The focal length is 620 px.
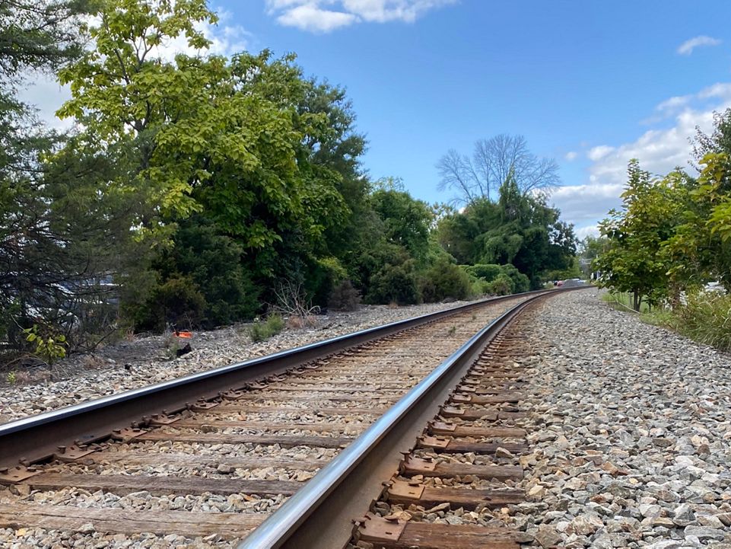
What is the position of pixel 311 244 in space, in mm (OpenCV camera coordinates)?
(-1563, -859, 17813)

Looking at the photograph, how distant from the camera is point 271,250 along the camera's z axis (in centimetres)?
1626

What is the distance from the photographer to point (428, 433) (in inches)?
155

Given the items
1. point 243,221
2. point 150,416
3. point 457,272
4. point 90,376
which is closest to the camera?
point 150,416

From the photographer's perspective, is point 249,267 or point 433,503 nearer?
point 433,503

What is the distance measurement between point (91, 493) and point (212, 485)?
23.1 inches

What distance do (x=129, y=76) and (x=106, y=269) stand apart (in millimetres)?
7880

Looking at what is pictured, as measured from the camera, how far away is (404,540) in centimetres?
234

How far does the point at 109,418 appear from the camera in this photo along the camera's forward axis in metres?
4.17

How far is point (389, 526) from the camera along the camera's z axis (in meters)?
2.46

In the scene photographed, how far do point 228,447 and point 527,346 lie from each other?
247 inches

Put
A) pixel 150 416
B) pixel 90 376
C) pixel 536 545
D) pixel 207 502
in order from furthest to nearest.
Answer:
pixel 90 376, pixel 150 416, pixel 207 502, pixel 536 545

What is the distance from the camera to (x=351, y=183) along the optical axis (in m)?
22.8

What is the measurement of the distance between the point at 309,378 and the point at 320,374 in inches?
11.7

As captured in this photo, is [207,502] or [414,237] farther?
[414,237]

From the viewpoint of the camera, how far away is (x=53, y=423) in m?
3.77

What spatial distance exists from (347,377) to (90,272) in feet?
13.3

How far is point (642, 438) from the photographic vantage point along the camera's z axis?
3.77 m

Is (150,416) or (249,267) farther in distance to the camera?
(249,267)

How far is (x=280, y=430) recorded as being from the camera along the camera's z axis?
4.12 m

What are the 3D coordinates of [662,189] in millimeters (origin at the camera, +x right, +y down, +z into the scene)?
(8605, -2473, 17982)

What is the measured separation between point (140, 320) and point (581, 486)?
10.2 meters

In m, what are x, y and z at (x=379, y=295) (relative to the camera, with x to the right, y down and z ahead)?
(0.55, 0.83, 24.98)
